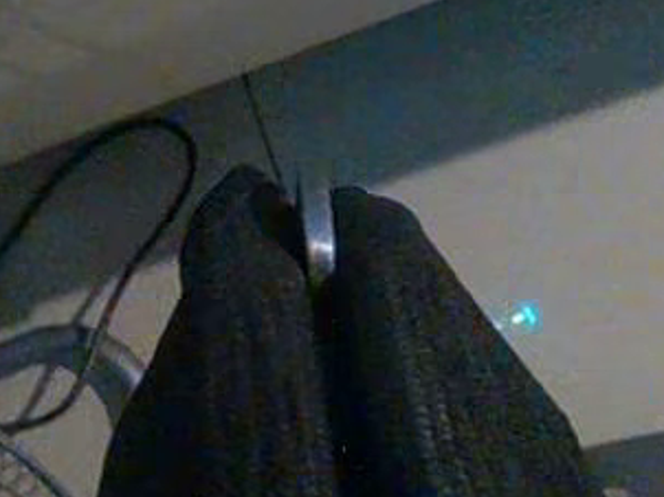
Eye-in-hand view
From the viewpoint of this photo, the surface at (139, 308) is 59.7 centimetres away.
From the viewpoint of this photo, the surface at (278, 82) is 60.1 centimetres away.
From the viewpoint of this photo, the surface at (302, 212) is 8.5 centimetres away.
From the viewpoint of this photo, the surface at (440, 130) is 59.5 centimetres away.
From the viewpoint of this photo, the surface at (401, 100) is 59.7 centimetres away.
